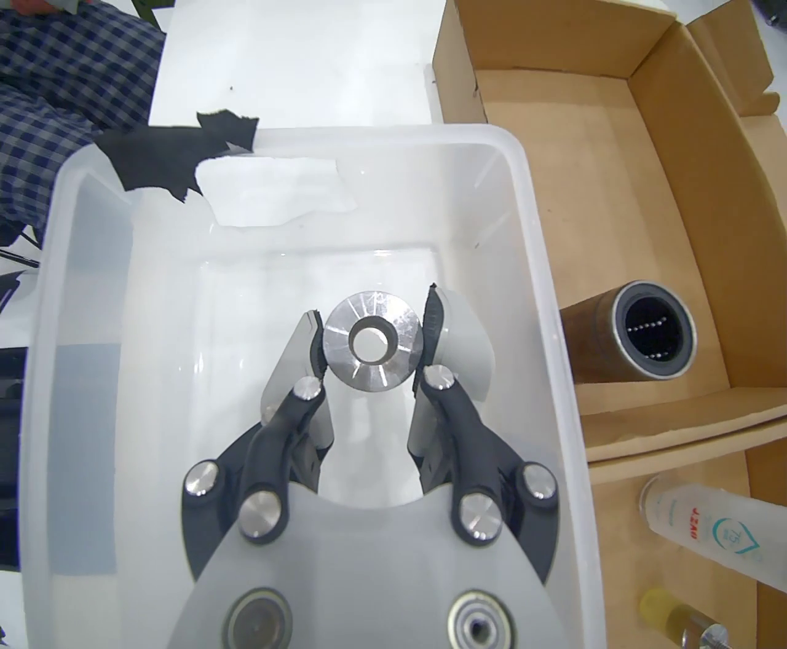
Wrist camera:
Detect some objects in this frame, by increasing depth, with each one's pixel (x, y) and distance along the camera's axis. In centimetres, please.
1. black tape piece: [168, 158]; 12.1 cm
2. white paper piece: [250, 190]; 14.4 cm
3. metal cylindrical bearing: [639, 330]; 15.8 cm
4. translucent plastic bin: [164, 322]; 19.4 cm

